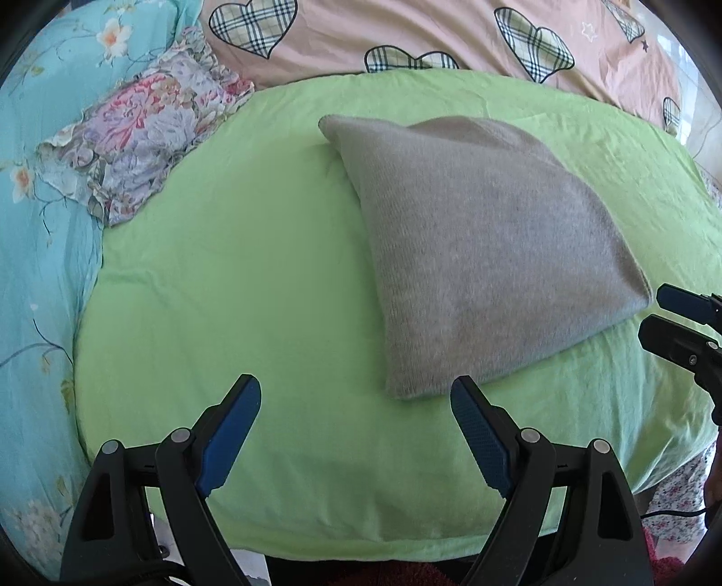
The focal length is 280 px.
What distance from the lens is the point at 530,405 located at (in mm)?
146

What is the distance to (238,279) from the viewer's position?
238mm

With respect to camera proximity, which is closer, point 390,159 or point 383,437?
point 383,437

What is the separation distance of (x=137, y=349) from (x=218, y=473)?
0.222 m

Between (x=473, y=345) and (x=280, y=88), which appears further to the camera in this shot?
(x=280, y=88)

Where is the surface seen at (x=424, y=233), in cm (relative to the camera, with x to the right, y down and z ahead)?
(4.2, -4.4, 16.7)

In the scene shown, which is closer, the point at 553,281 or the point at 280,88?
the point at 553,281

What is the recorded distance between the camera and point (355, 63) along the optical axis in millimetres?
460

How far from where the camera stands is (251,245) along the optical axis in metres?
0.261

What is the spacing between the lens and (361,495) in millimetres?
136

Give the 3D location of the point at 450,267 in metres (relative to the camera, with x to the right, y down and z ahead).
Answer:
(0.056, -0.021, 0.159)

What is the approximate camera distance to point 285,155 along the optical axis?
1.130ft

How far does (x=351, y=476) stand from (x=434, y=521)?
5.9 cm

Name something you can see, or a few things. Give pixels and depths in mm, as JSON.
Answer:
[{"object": "grey knit", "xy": [474, 252], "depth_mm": 161}]

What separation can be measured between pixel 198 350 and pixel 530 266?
0.254 metres

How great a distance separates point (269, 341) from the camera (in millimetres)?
200

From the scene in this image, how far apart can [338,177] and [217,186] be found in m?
0.177

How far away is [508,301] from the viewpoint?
0.150 metres
